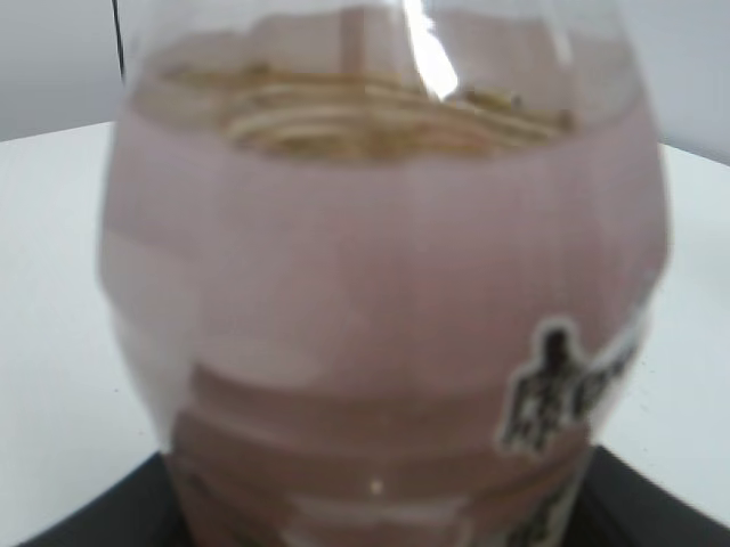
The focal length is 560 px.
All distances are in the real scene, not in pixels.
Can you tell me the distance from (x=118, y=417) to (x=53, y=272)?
8.7 cm

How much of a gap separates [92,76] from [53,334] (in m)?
0.29

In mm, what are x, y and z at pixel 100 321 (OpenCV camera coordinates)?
(-111, 28, 237)

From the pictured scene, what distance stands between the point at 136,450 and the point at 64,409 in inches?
1.23

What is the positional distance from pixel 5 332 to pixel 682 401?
29.8 centimetres

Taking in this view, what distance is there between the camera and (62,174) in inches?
12.20

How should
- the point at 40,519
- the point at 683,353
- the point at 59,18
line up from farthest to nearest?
the point at 59,18
the point at 683,353
the point at 40,519

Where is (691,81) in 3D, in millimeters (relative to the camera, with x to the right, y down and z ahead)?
(285, -151, 494)

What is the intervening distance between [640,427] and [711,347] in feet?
0.29

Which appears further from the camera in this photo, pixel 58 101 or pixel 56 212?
pixel 58 101

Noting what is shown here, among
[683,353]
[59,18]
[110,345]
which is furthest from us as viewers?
[59,18]

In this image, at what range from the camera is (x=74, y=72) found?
440 mm

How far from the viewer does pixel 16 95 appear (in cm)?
41.7

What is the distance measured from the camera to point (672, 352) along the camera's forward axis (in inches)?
11.51

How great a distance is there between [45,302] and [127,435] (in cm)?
7.8

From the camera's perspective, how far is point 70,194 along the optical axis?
299 millimetres

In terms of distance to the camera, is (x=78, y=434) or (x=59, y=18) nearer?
(x=78, y=434)

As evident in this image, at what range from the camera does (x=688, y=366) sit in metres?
0.29

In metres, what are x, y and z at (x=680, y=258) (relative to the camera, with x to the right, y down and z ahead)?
(0.204, 0.002, 0.366)

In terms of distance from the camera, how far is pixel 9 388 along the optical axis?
20.5cm

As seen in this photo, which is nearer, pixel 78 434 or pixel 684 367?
pixel 78 434

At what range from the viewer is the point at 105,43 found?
454 mm

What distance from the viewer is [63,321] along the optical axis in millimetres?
233
